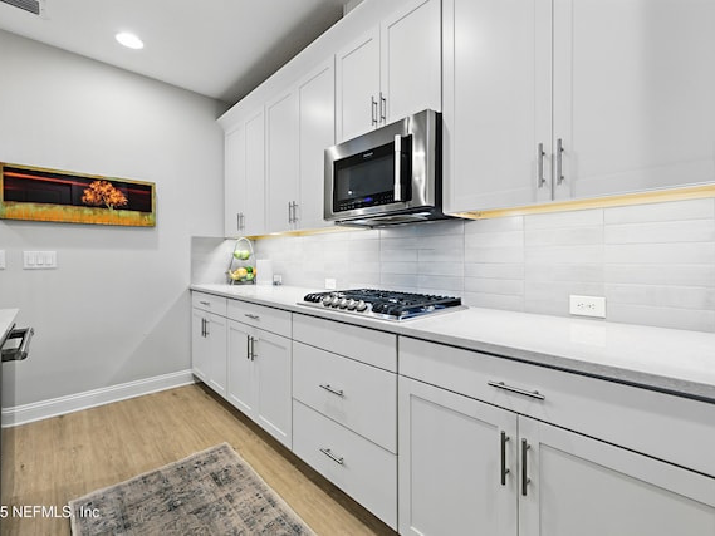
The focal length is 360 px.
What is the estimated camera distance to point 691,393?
0.74 meters

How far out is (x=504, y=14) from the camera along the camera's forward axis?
4.58ft

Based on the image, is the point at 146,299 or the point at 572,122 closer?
the point at 572,122

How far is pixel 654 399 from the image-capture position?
81 centimetres

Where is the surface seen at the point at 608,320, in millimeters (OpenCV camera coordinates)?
(999, 210, 1410)

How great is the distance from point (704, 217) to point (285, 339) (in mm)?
1893

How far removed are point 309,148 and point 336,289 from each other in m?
1.02

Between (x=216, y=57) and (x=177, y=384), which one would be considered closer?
(x=216, y=57)

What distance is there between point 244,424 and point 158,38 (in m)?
2.83

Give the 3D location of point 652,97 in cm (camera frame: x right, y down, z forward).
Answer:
(88, -51, 106)

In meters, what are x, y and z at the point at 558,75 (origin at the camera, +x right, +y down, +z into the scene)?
(0.71, -0.68, 1.26)

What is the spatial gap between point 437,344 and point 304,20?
2.36m

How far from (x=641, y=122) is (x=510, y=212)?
65 cm

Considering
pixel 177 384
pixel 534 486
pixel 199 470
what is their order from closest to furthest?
pixel 534 486
pixel 199 470
pixel 177 384

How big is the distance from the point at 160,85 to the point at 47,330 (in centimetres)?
222

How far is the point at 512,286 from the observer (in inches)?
67.8

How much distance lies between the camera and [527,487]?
103 centimetres

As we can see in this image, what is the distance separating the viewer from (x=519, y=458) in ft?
3.41

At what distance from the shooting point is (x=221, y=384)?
283 cm

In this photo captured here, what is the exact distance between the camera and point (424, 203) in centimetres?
163

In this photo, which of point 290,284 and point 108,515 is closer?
point 108,515

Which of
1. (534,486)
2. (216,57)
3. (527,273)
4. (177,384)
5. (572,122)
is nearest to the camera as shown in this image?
(534,486)

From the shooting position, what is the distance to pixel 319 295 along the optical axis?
1969mm
